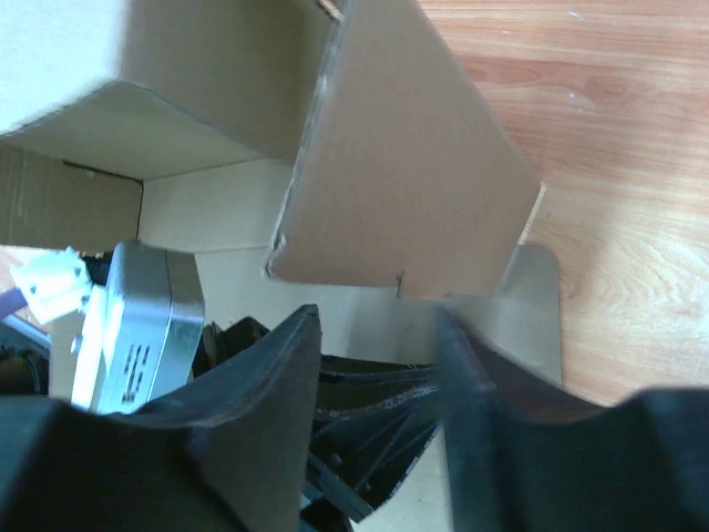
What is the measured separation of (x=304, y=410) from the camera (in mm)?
110

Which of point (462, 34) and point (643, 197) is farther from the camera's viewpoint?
point (462, 34)

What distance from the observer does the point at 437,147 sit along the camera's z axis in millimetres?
132

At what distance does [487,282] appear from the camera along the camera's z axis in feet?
0.722

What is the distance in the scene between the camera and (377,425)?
0.207 meters

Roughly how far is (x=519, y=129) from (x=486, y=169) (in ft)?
0.297

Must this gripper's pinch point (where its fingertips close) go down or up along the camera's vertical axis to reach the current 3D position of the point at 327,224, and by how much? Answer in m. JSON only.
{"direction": "up", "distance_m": 0.027}

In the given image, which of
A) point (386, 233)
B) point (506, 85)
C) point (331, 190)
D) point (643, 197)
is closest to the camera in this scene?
point (331, 190)

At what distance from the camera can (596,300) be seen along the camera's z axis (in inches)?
8.60

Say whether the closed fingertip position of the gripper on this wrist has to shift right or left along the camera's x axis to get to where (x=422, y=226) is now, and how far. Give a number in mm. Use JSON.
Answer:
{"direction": "right", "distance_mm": 20}

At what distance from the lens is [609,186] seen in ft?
0.712

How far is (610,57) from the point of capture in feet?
0.716

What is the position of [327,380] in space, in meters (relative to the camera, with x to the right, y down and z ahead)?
(-0.011, 0.048, 0.200)

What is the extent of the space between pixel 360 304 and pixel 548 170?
126 mm

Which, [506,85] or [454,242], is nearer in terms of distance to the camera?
[454,242]

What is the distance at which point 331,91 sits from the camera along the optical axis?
9.3cm

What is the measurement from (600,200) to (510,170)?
0.064 m

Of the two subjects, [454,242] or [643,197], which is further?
[643,197]

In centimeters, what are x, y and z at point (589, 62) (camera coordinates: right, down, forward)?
(11.4, -9.9, 22.3)

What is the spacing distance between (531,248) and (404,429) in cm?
10.7

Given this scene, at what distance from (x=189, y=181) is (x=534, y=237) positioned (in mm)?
246

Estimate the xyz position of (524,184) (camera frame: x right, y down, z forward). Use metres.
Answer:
(0.075, -0.036, 0.206)

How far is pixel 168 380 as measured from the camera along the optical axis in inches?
5.56

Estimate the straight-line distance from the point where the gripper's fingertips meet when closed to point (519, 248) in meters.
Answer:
0.123

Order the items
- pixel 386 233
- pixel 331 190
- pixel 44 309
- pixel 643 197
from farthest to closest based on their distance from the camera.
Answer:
pixel 643 197
pixel 44 309
pixel 386 233
pixel 331 190

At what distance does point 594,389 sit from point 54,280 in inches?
8.79

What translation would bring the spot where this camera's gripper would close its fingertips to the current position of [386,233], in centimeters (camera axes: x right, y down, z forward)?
(0.8, -2.6, -2.1)
